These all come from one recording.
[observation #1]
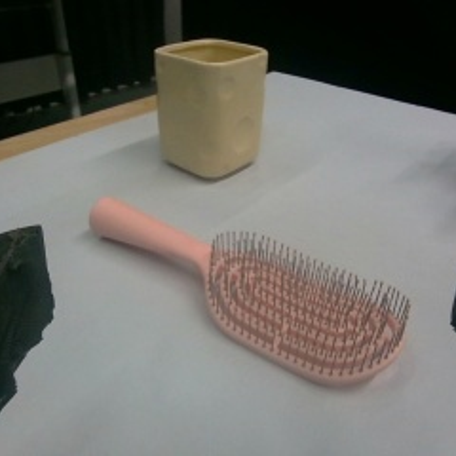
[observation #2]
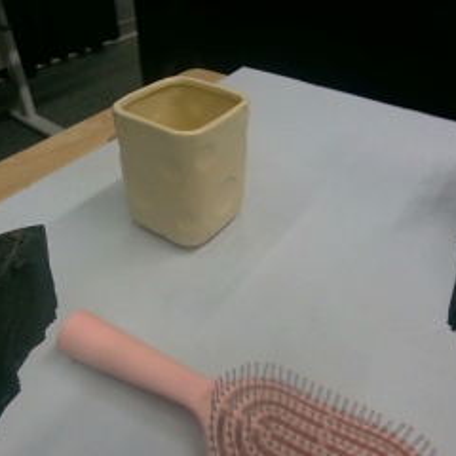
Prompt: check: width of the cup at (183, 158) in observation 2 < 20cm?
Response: Yes.

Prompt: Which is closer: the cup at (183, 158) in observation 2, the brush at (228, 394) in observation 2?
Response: The brush.

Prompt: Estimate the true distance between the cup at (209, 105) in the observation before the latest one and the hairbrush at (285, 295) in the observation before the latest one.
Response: 17.8cm.

